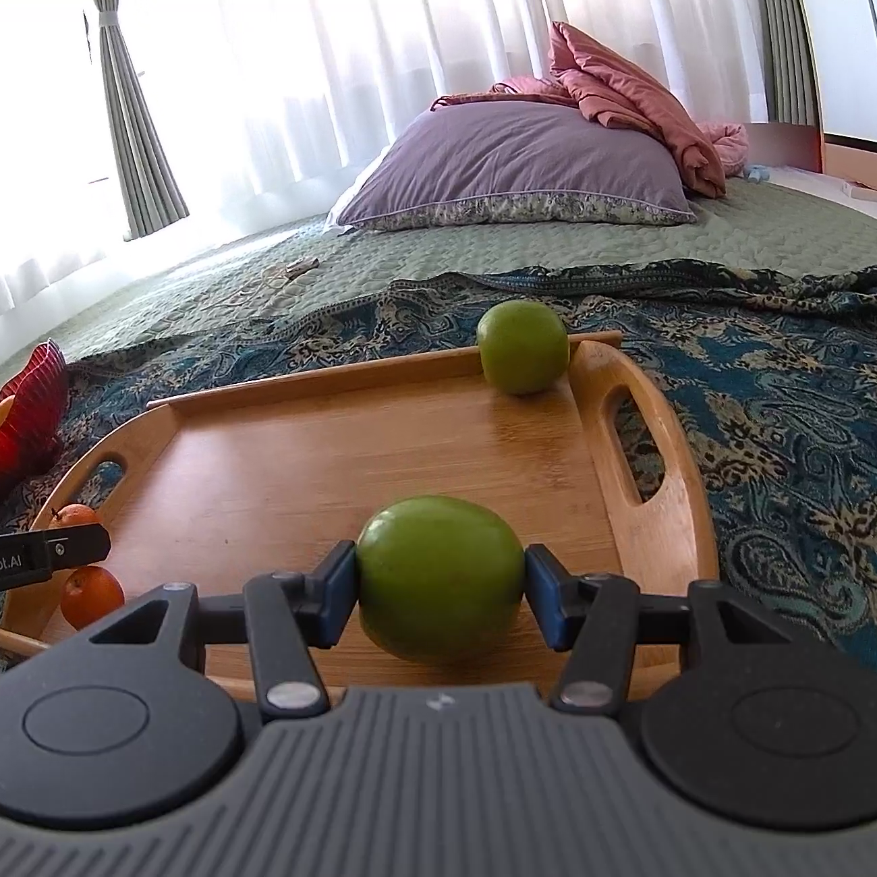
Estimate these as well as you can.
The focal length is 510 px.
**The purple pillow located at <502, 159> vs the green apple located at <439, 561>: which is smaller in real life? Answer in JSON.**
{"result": "green apple"}

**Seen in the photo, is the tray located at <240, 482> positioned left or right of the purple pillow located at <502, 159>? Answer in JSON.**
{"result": "left"}

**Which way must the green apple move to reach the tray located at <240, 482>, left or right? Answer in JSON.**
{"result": "left"}

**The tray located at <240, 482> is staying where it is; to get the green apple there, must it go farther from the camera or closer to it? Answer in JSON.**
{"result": "farther"}

